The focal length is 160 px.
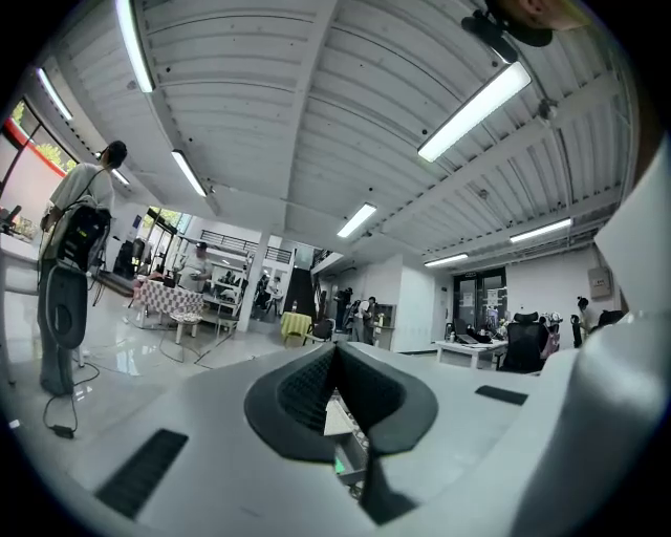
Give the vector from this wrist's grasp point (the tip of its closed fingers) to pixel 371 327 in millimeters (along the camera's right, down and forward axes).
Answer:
(1046, 1690, 4162)

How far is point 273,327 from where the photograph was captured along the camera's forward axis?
12.462 feet

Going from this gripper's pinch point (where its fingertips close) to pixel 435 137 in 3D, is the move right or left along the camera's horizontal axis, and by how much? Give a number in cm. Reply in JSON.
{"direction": "right", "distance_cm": 88.0}

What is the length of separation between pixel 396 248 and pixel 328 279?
9.481 feet

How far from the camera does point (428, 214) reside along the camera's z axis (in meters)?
2.58

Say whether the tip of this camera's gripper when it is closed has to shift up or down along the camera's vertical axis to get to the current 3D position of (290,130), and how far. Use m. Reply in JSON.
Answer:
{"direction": "up", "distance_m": 1.495}

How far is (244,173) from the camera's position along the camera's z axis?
2313 millimetres

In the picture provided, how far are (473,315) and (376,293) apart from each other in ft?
10.90

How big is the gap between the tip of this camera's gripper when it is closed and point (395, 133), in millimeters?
2082

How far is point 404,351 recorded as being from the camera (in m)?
3.68

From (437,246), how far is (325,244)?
10.060ft

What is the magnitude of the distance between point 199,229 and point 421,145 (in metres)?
8.10

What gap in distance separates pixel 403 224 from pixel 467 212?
1253 millimetres

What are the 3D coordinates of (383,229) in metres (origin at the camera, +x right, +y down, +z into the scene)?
(1.014, -0.785, 3.174)

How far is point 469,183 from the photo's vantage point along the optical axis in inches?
65.22

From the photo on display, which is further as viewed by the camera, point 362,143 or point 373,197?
point 373,197

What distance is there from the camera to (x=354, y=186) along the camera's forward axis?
2338mm

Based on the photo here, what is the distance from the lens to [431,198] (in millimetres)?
2024

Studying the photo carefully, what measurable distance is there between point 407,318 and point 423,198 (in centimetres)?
302.9

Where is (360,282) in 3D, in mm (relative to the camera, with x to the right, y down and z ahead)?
(901, 567, 5519)

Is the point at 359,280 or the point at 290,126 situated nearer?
the point at 290,126

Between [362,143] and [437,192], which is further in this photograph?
[437,192]

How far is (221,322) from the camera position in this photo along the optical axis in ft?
9.00

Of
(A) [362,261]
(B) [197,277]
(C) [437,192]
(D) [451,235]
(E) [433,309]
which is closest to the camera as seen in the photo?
(C) [437,192]

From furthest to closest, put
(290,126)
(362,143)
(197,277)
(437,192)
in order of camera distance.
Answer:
(197,277) > (437,192) > (362,143) > (290,126)

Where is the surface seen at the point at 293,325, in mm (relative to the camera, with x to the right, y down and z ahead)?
(-828, 1179, 2988)

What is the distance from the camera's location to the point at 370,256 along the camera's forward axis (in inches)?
196.14
